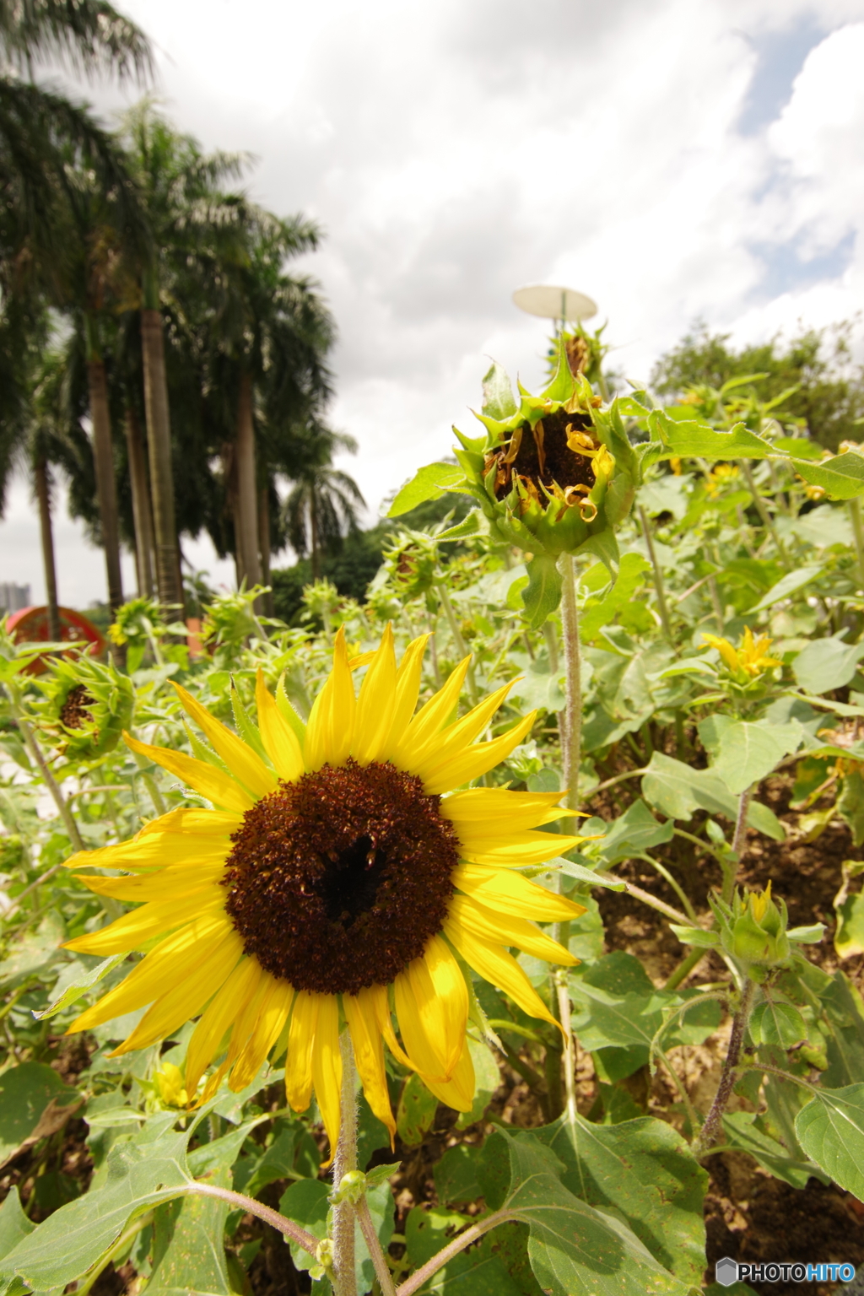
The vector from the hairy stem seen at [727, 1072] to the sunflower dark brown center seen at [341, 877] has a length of twenty-two centimetres.
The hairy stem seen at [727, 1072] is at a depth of thirty-eight centimetres.
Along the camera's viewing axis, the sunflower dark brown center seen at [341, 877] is thirty-one centimetres out.
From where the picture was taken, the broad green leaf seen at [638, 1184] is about thirty-seven centimetres away.
